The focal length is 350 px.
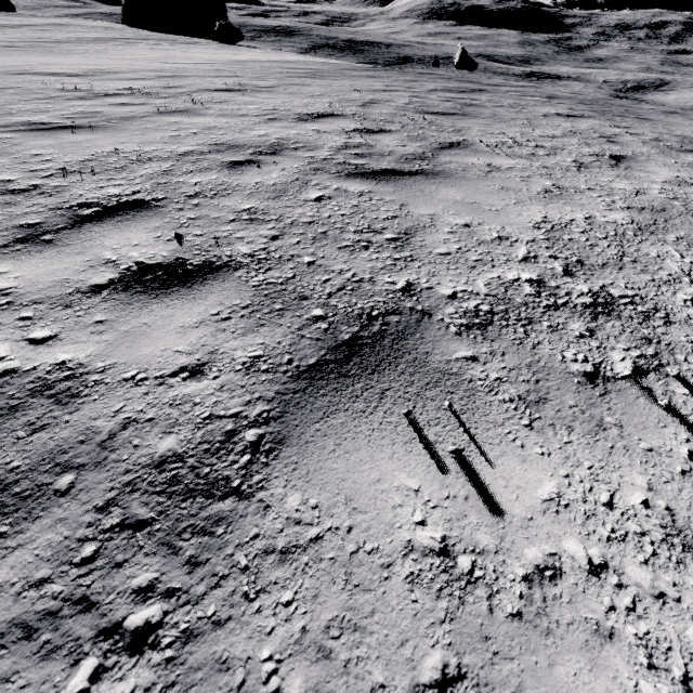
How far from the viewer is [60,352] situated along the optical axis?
1.43m

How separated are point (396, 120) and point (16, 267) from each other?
5.43 m

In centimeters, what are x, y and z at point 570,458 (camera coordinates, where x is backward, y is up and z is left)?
(-117, -38, -76)

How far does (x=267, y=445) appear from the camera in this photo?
45.9 inches

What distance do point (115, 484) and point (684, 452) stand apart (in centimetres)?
189

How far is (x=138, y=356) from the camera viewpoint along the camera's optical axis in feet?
4.70

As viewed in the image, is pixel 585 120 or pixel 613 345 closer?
pixel 613 345

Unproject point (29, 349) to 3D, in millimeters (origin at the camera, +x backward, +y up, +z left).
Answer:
(-1436, -11, 1312)

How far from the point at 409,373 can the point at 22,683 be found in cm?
133

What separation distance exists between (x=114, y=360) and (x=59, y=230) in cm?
142

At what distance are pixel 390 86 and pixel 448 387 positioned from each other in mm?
10766

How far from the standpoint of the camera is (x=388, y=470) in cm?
111

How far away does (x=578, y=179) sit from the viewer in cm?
364

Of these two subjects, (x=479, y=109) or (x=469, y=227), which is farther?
(x=479, y=109)

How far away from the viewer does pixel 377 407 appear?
4.26ft

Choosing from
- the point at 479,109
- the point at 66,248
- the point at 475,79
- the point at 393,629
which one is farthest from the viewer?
the point at 475,79

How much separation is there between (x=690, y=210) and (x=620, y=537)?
355 centimetres

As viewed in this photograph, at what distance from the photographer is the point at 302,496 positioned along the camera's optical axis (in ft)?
3.42

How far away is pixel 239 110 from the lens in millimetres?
5469

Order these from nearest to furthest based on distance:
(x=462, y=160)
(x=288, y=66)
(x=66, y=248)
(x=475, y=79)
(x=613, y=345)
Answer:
1. (x=613, y=345)
2. (x=66, y=248)
3. (x=462, y=160)
4. (x=288, y=66)
5. (x=475, y=79)

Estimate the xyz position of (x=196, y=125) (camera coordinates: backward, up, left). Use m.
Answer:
(-4.58, 2.93, 1.98)

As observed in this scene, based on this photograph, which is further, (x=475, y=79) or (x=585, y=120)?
(x=475, y=79)

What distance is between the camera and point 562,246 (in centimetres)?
236
